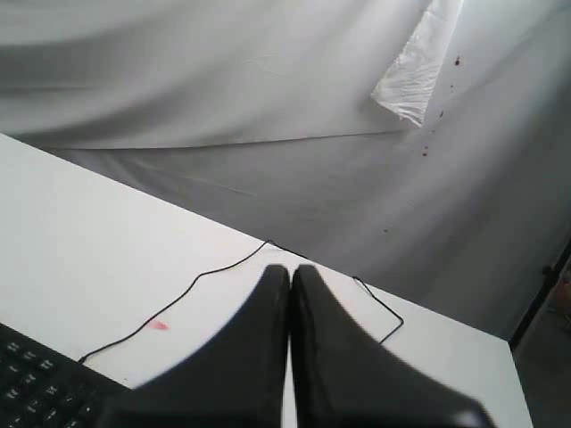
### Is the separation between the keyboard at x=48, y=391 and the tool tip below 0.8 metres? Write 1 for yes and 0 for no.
1

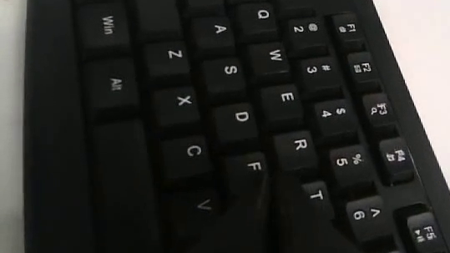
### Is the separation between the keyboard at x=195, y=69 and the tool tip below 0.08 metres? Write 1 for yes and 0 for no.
1

